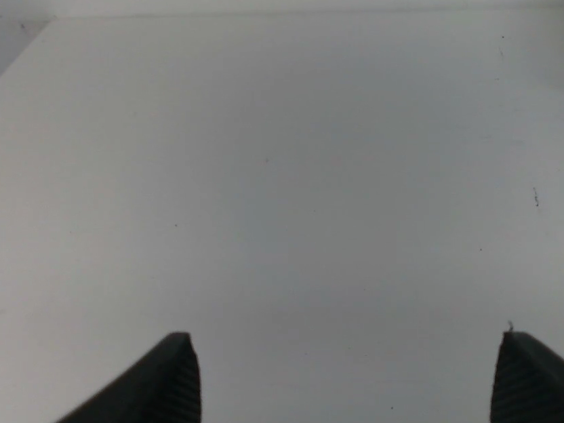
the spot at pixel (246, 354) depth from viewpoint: 278 millimetres
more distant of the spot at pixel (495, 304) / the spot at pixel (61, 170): the spot at pixel (61, 170)
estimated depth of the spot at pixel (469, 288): 295 millimetres
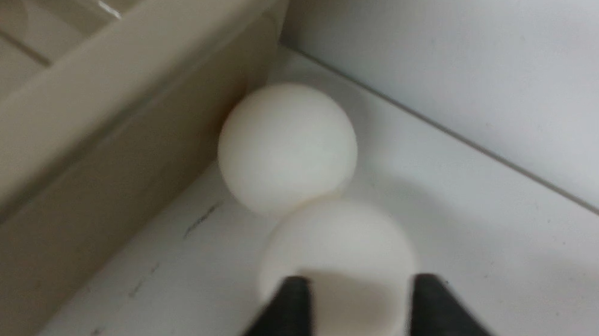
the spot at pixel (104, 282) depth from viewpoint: 159 millimetres
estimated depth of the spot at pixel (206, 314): 154 millimetres
